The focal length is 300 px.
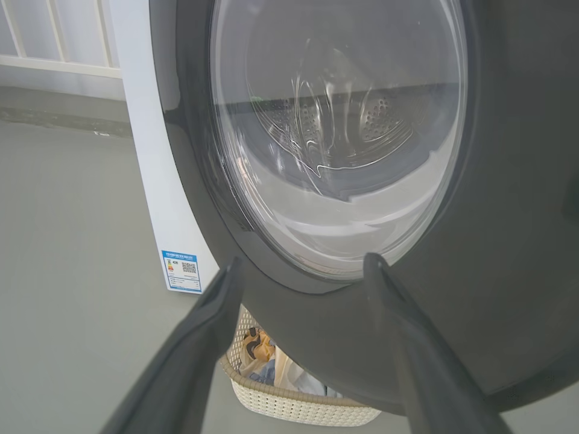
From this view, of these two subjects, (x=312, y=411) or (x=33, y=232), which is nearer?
(x=312, y=411)

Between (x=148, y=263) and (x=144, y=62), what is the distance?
0.478 metres

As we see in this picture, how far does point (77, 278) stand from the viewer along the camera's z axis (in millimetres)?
668

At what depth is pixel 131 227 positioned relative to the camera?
815mm

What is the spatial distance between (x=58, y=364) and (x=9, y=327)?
14.0 centimetres

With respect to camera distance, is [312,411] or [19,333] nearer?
[312,411]

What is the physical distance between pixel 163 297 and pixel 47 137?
915mm

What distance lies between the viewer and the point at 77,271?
2.243 feet

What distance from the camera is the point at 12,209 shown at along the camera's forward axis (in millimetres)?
826

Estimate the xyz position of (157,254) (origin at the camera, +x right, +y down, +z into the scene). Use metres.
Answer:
(-0.314, 0.090, 0.740)

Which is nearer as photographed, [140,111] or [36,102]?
[140,111]

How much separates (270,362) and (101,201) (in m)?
0.715

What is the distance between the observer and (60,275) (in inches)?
26.35

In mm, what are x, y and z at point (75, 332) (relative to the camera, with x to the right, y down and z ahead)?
(-392, 212, 571)

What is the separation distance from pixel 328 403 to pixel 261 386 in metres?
0.091

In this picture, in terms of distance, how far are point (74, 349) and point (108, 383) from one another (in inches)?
3.89

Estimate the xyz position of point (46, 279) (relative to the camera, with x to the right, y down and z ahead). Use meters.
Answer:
(-0.513, 0.134, 0.659)

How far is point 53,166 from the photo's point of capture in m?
0.993

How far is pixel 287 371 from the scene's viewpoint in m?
0.454

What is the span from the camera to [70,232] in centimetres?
78.2

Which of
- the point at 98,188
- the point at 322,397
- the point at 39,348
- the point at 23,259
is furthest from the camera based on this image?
the point at 98,188

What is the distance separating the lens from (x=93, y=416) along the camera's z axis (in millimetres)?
467

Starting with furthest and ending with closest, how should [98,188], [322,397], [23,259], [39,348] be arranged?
[98,188], [23,259], [39,348], [322,397]
